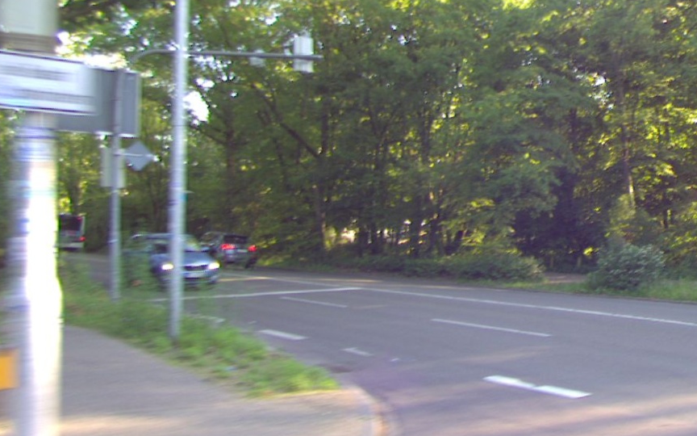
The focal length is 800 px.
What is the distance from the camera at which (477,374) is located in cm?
899

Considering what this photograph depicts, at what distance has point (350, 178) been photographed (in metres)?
36.4

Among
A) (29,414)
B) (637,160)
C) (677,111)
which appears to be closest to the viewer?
(29,414)

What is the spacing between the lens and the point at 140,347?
421 inches

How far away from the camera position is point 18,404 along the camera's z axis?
6.93m

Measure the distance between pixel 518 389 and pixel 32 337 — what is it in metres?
6.08

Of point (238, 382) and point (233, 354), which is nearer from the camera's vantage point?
point (238, 382)

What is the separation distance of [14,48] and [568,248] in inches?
1398

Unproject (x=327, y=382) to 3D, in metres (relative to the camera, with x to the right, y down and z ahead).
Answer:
(-0.19, 1.61, 8.27)

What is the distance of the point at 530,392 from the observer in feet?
25.4

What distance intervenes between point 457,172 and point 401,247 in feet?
16.7

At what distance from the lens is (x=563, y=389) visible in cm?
795

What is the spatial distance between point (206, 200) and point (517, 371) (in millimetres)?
41964

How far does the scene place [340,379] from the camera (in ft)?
28.1

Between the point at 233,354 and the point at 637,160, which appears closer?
the point at 233,354

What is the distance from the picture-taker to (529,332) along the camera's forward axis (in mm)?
12543

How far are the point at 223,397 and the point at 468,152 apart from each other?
22.6 meters

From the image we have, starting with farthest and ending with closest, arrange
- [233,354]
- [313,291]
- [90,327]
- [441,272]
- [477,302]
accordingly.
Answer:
[441,272]
[313,291]
[477,302]
[90,327]
[233,354]

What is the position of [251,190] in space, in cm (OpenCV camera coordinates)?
(-517, -139, 4669)

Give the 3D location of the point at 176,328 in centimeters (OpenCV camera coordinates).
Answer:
(-227, 145, 1150)

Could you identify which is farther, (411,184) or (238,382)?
(411,184)

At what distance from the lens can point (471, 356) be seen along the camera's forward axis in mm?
10402

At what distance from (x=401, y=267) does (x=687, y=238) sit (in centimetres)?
1218
